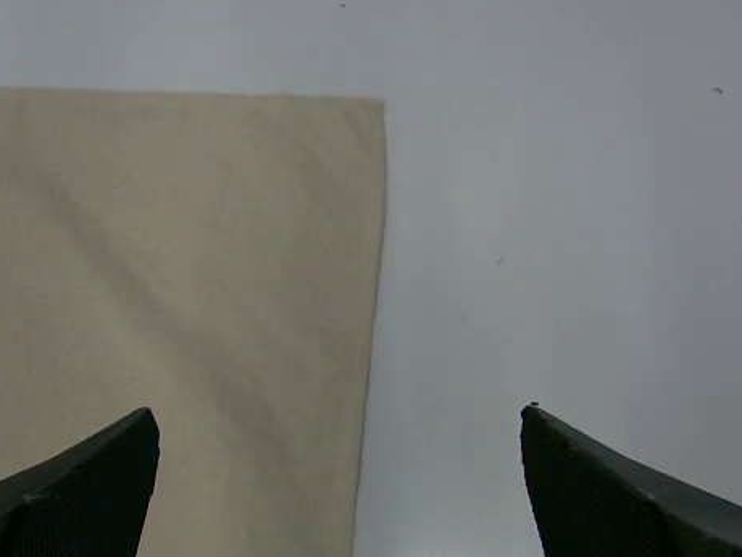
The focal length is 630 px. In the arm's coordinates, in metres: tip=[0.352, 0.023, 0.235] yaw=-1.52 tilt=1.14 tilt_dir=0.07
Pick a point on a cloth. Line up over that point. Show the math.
Cloth: pixel (57, 260)
Where the gripper would land: (354, 460)
Offset right in the picture ≈ -0.188 m
Offset up in the picture ≈ 0.125 m
Picture right, in the arm's axes = (cos(yaw), sin(yaw)) = (cos(-1.52), sin(-1.52)) = (0.051, -0.999)
Picture up, in the arm's axes = (-sin(yaw), cos(yaw)) = (0.999, 0.051)
Move = offset right × picture right + offset up × picture up = -0.188 × (0.051, -0.999) + 0.125 × (0.999, 0.051) = (0.115, 0.194) m
New position = tip + move = (0.352, 0.023) + (0.115, 0.194) = (0.467, 0.217) m
Length of the move = √(0.115² + 0.194²) = 0.226 m
Lined up already (within 0.02 m)? 0.226 ≥ 0.02, so no
